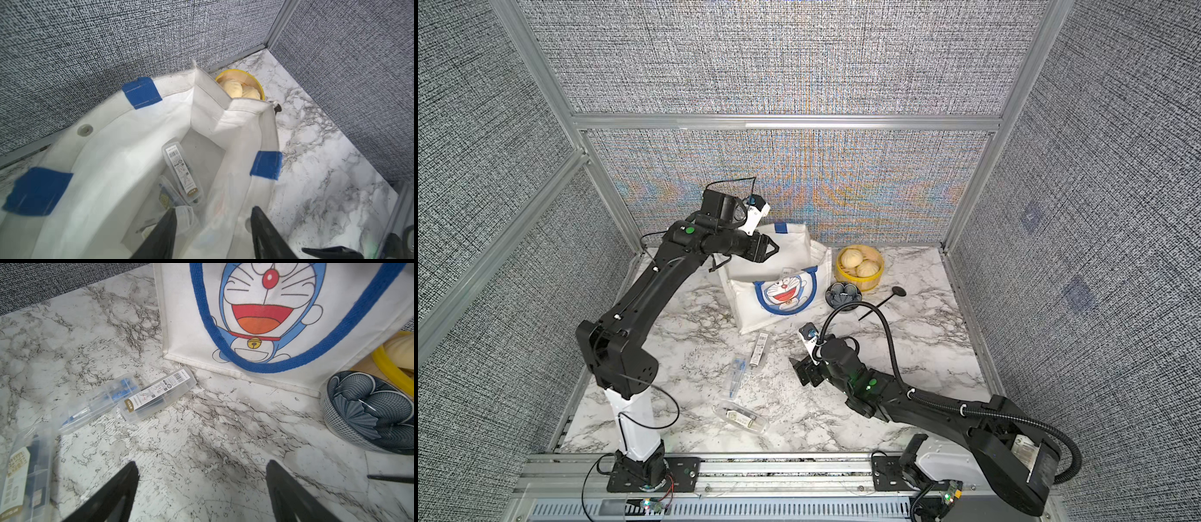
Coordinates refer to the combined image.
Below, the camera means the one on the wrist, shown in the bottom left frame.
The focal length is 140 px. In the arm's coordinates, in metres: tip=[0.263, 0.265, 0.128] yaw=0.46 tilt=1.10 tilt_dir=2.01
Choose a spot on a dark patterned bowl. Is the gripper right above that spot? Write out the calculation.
Dark patterned bowl: pixel (369, 413)
Going straight down, the gripper lands at: (199, 487)
Error right in the image ≈ 0.265 m
Error up in the image ≈ 0.093 m
Image right, in the arm's axes = (cos(yaw), sin(yaw)) = (cos(0.46), sin(0.46)) = (0.896, 0.444)
Image up, in the arm's axes = (-sin(yaw), cos(yaw)) = (-0.444, 0.896)
Move = error right × image right + error up × image up = 0.265 × (0.896, 0.444) + 0.093 × (-0.444, 0.896) = (0.196, 0.201) m
Goal = tip + move = (0.263, 0.265) + (0.196, 0.201) = (0.459, 0.466) m
Distance to move = √(0.196² + 0.201²) = 0.281 m
Lined up (within 0.02 m)? 0.281 ≥ 0.02, so no
